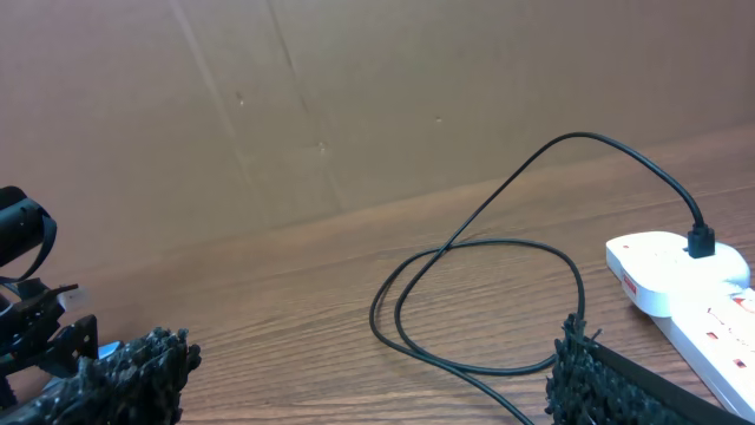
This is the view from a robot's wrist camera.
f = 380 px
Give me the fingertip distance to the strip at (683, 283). Straight-line range from the fingertips to the strip at (683, 283): 26.9 centimetres.
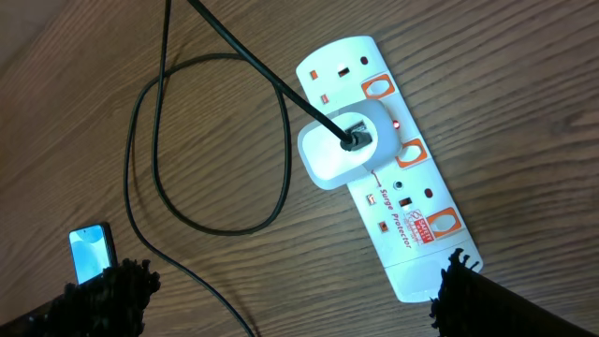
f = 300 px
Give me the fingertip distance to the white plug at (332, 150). Straight-line range from the fingertips to the white plug at (332, 150): 12.5 centimetres.
